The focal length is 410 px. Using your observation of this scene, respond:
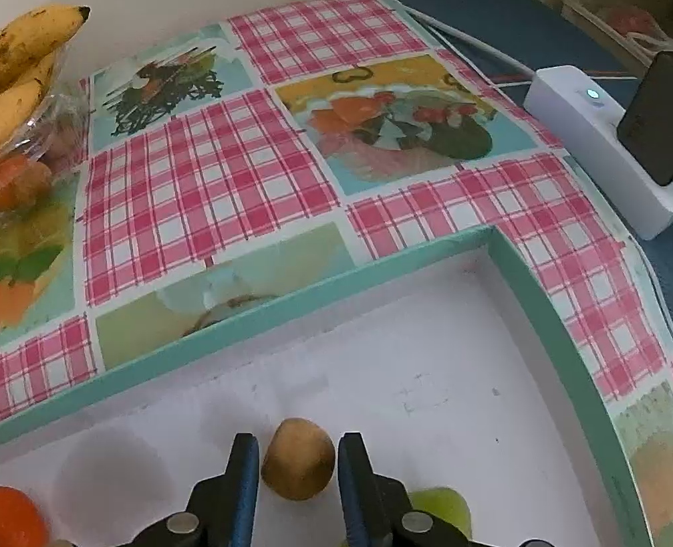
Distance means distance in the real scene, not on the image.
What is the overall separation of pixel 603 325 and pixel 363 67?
20.9 centimetres

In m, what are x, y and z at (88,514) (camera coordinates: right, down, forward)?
(-0.099, 0.093, 0.120)

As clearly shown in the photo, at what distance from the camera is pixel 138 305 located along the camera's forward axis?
6.33 inches

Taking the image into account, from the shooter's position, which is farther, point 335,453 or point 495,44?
point 495,44

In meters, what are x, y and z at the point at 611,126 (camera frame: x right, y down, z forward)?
(0.158, -0.091, 0.187)

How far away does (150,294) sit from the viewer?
16.3 centimetres

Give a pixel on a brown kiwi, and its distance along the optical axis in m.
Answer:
[299, 470], 0.115 m

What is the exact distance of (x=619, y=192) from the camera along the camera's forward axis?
0.615 ft

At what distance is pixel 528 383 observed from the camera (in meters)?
0.14

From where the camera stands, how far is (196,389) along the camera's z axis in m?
0.14

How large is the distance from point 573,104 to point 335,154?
0.473ft

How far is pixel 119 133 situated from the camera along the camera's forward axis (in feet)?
0.77

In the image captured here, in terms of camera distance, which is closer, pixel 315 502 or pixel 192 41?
pixel 315 502

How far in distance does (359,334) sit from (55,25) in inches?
9.49

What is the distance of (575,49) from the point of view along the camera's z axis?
0.29 m

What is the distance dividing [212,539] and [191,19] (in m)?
0.37

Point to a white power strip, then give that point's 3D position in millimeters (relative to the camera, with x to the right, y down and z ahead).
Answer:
(611, 162), at (152, -67, 185)

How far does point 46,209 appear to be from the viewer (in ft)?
0.66

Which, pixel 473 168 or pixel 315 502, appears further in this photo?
pixel 473 168
